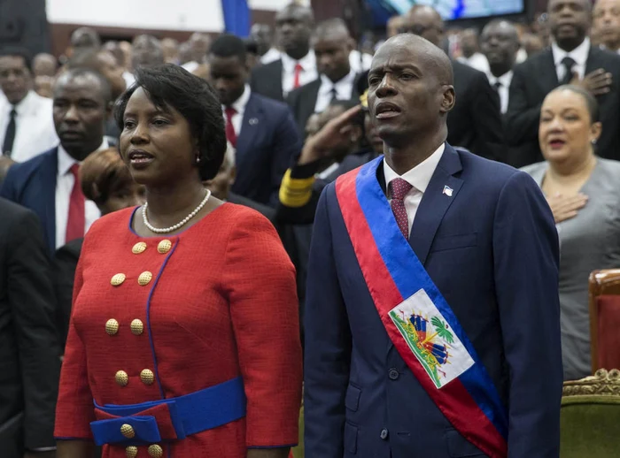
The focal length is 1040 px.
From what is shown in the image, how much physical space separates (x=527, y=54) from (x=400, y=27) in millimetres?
4376

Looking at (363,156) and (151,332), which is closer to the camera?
(151,332)

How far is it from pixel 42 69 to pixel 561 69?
615 centimetres

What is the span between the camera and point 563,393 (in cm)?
291

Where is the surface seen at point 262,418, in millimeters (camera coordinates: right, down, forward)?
(-107, 428, 2348)

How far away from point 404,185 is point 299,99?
4.20 metres

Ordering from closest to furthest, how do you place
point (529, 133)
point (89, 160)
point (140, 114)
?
point (140, 114) < point (89, 160) < point (529, 133)

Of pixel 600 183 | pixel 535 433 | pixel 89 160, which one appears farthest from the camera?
pixel 600 183

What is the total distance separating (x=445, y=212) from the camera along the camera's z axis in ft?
7.32

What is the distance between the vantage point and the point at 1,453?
3121 mm

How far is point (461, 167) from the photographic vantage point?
2305 millimetres

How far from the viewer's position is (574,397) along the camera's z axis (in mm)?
2873

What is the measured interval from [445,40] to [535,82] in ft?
14.8

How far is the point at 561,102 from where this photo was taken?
14.7 feet

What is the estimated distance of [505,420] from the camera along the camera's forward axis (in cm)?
221

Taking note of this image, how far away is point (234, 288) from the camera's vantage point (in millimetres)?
2383

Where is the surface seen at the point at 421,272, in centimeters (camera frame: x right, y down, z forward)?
(24, 9, 221)

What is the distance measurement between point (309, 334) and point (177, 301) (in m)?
0.31

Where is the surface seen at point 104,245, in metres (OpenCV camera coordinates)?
(-0.51, 0.04, 2.58)

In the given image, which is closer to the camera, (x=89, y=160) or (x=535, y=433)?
(x=535, y=433)

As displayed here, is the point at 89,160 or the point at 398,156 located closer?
the point at 398,156

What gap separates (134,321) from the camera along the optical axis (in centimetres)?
238

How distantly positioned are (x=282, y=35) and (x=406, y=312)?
582 centimetres
